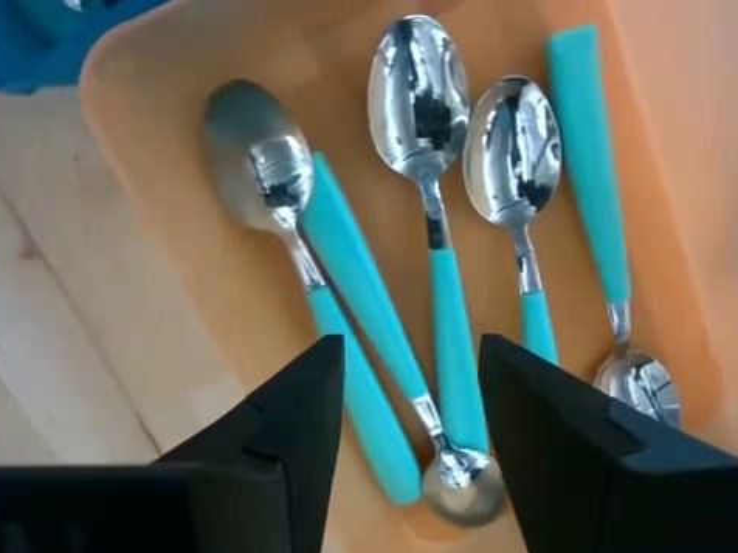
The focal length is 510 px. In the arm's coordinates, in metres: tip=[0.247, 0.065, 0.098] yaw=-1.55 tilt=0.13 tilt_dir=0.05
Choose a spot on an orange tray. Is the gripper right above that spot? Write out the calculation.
Orange tray: at (163, 93)
Going straight down, the gripper lands at: (406, 267)
Gap right in the image ≈ -0.093 m
Gap up in the image ≈ 0.067 m
Image right, in the arm's axes = (cos(yaw), sin(yaw)) = (cos(-1.55), sin(-1.55)) = (0.021, -1.000)
Image up, in the arm's axes = (-sin(yaw), cos(yaw)) = (1.000, 0.021)
Move = gap right × image right + gap up × image up = -0.093 × (0.021, -1.000) + 0.067 × (1.000, 0.021) = (0.065, 0.094) m
Goal = tip + move = (0.247, 0.065) + (0.065, 0.094) = (0.312, 0.159) m
Distance to move = √(0.065² + 0.094²) = 0.114 m
Lined up (within 0.02 m)? 0.114 ≥ 0.02, so no
